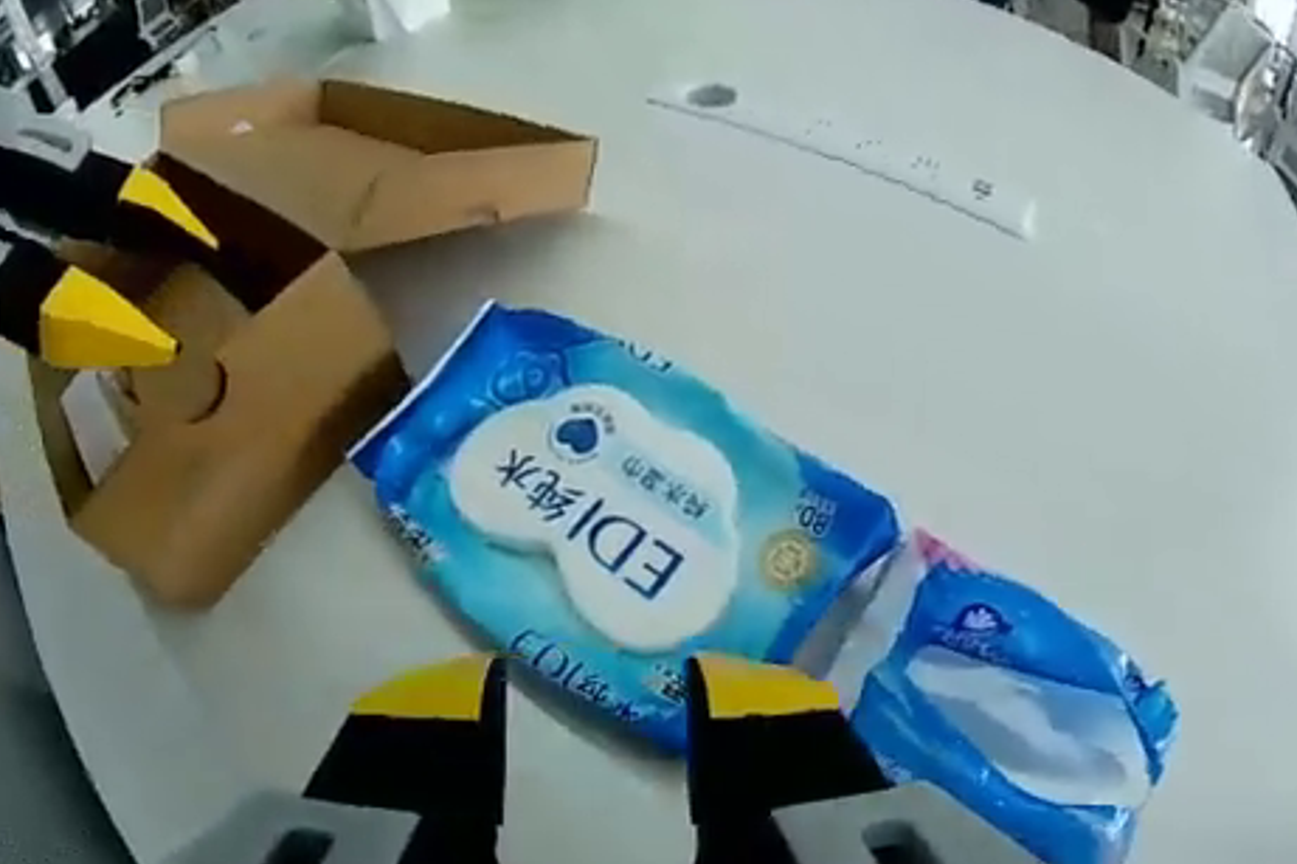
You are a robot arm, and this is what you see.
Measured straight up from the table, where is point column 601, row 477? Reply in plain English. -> Relative to the table, the height of point column 601, row 477 is 3.5 cm.
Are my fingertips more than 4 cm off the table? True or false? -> True
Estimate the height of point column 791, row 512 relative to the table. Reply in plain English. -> Relative to the table, the height of point column 791, row 512 is 3.8 cm.
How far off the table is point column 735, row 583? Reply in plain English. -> Measured up from the table, point column 735, row 583 is at 3.7 cm.
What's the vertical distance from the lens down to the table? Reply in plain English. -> The lens's height over the table is 21.3 cm.
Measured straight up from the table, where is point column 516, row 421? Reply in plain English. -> Point column 516, row 421 is 3.2 cm above the table.
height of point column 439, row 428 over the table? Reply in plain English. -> Point column 439, row 428 is 3.2 cm above the table.
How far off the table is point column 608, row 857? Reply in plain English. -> Point column 608, row 857 is 0.0 cm above the table.
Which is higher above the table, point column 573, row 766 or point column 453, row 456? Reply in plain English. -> Of point column 573, row 766 and point column 453, row 456, point column 453, row 456 is higher.
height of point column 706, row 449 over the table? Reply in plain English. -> Measured up from the table, point column 706, row 449 is at 3.7 cm.
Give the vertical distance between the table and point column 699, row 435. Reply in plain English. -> Point column 699, row 435 is 3.6 cm above the table.
